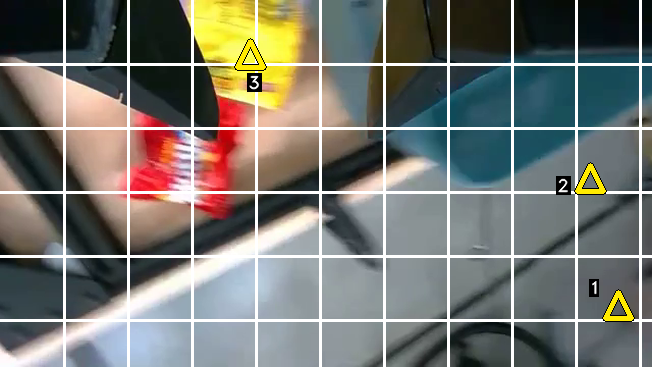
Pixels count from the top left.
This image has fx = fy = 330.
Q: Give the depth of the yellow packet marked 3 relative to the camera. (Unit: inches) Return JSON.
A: {"result_in": 7.7}
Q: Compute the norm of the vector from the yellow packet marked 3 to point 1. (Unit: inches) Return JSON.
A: {"result_in": 122.4}
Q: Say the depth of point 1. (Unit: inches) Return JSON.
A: {"result_in": 89.4}
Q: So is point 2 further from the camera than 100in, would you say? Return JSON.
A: {"result": false}
